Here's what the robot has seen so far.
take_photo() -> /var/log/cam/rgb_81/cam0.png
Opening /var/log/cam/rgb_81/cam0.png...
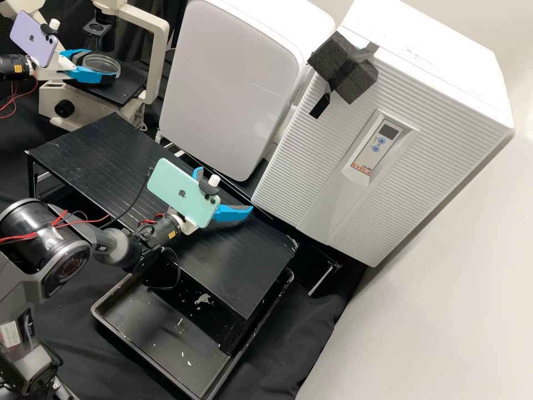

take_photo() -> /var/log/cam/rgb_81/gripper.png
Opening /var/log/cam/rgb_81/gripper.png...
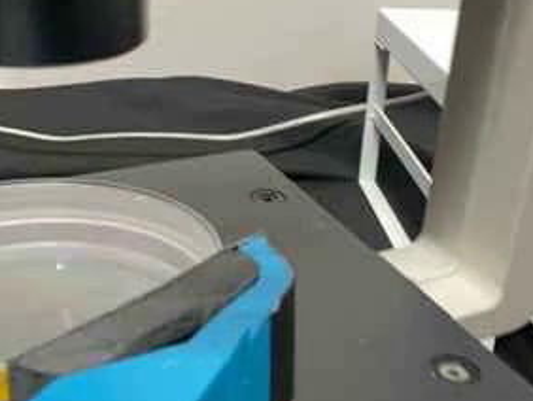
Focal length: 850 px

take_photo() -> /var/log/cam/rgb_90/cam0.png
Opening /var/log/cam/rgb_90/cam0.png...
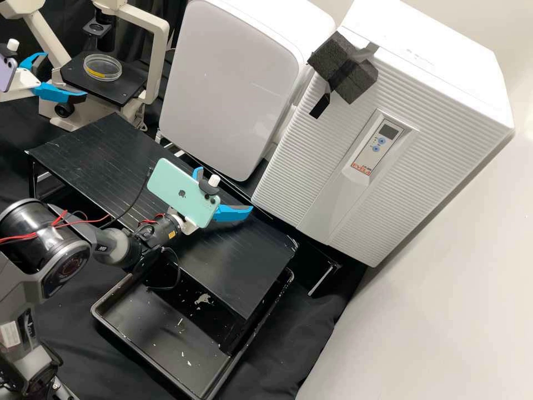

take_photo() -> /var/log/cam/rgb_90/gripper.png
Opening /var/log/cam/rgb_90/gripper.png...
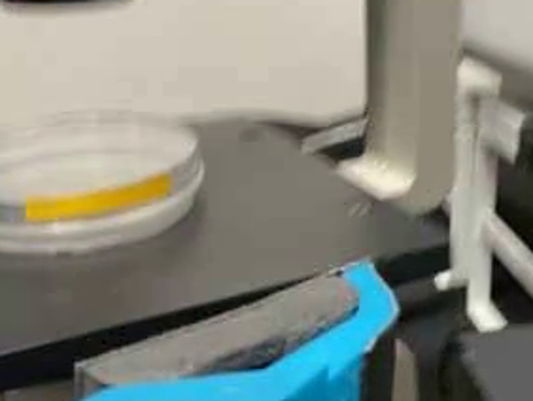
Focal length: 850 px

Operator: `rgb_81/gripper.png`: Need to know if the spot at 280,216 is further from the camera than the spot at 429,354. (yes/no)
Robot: Yes.
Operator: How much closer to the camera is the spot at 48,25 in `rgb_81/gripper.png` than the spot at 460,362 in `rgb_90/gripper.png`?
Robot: 0.086 m.
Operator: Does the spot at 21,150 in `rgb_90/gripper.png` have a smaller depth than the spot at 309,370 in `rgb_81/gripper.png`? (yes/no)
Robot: No.
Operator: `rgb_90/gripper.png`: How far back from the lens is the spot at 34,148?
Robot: 0.329 m.
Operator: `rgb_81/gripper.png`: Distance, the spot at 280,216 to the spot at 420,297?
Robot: 0.057 m.
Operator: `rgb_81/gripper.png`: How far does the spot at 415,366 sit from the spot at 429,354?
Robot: 0.006 m.
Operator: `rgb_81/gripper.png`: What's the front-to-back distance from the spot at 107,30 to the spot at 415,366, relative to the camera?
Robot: 0.046 m.
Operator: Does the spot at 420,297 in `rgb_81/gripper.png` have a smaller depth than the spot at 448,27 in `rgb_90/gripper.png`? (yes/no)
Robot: Yes.
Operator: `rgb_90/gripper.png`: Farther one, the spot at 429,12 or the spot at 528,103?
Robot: The spot at 528,103.
